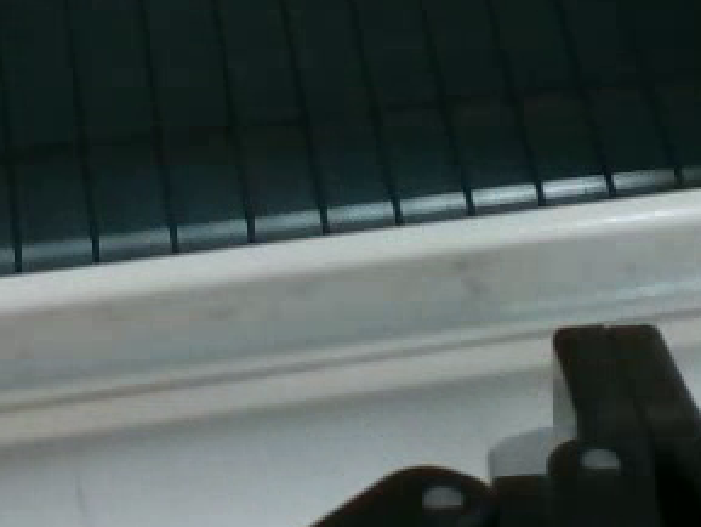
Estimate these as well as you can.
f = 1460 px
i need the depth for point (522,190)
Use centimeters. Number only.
49
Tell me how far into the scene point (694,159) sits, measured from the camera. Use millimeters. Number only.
499
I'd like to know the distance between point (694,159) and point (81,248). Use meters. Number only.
0.21
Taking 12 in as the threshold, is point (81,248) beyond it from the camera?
Yes.
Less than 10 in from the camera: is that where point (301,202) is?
No.
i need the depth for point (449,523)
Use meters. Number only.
0.13
